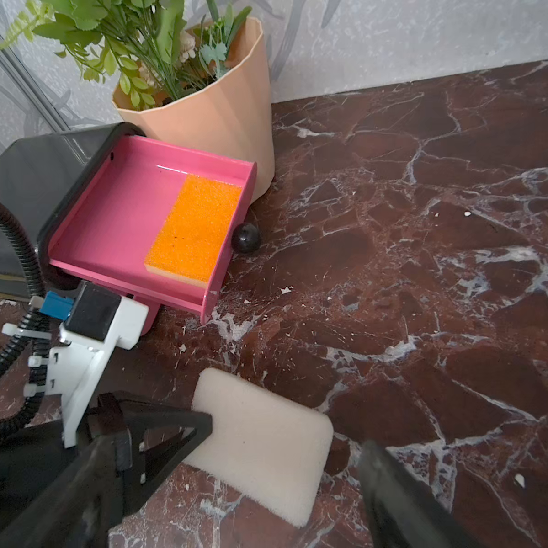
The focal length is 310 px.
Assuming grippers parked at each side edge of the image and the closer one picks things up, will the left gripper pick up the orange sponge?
Yes

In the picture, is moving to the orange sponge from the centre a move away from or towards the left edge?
Towards

